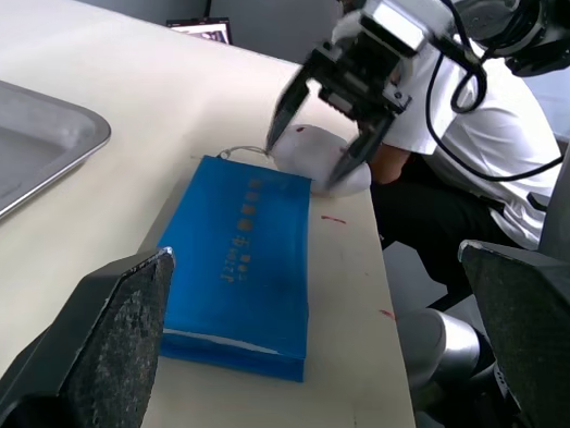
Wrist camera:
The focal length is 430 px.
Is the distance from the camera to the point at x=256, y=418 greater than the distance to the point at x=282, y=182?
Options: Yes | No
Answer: No
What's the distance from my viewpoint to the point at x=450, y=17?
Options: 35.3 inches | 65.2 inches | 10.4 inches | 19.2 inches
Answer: 10.4 inches
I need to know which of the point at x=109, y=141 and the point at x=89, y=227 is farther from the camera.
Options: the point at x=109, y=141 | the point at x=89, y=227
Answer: the point at x=109, y=141
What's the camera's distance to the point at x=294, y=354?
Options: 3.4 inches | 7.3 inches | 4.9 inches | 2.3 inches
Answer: 7.3 inches
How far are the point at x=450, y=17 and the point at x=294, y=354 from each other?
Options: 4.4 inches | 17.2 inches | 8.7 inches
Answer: 8.7 inches
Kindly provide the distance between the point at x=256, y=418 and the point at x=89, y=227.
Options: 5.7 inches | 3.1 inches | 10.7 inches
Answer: 5.7 inches
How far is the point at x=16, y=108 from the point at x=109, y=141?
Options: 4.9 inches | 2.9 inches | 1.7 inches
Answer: 2.9 inches
